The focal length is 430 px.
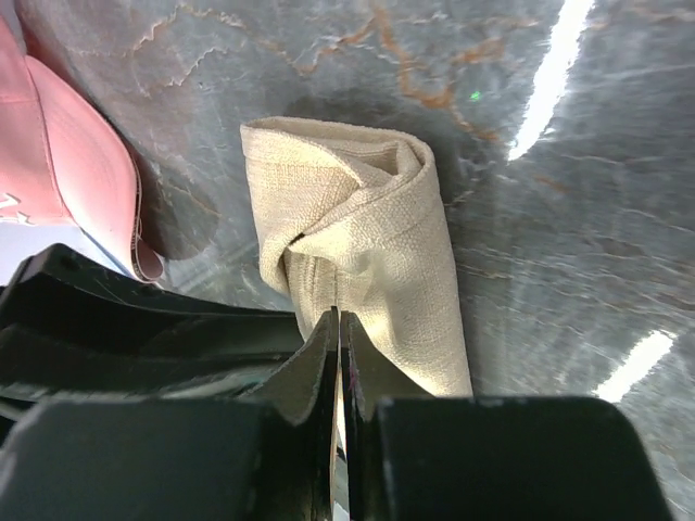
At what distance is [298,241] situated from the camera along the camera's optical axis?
0.13 metres

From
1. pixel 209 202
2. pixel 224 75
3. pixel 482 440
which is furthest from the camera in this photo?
pixel 209 202

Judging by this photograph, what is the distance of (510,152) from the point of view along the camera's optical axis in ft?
0.34

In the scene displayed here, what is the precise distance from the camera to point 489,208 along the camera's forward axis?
0.384 ft

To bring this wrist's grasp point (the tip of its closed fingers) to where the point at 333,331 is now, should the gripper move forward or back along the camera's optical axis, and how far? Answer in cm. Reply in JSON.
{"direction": "back", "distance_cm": 2.4}

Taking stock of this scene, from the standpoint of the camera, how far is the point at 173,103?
212 mm

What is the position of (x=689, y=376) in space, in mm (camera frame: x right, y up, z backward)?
(84, -28, -103)

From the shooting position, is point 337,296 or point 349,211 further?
point 337,296

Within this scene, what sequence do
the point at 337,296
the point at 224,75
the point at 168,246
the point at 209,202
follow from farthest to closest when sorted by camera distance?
the point at 168,246, the point at 209,202, the point at 224,75, the point at 337,296

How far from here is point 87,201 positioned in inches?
12.07

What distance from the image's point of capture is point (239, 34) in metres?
0.15

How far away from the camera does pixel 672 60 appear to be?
7.4cm

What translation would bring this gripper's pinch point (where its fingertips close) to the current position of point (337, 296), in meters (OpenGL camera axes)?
(-0.001, 0.009, 0.002)

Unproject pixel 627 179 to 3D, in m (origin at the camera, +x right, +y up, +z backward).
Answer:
(0.060, 0.017, -0.089)

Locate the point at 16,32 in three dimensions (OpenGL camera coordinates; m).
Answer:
(-0.236, 0.165, -0.302)

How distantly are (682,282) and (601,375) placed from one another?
0.133ft

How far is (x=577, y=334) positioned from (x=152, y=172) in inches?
10.66

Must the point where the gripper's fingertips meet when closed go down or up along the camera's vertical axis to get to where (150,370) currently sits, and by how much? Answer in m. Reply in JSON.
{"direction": "down", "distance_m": 0.019}

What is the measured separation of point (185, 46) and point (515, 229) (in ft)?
0.50

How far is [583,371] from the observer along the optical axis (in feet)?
0.41

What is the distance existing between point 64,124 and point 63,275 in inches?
7.34

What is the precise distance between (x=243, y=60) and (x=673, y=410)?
0.17m

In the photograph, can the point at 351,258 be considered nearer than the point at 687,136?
No

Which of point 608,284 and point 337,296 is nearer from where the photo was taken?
point 608,284

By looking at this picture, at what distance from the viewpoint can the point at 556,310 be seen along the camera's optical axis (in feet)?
0.39

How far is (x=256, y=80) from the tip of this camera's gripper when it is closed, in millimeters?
93

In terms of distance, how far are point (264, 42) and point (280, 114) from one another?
25 millimetres
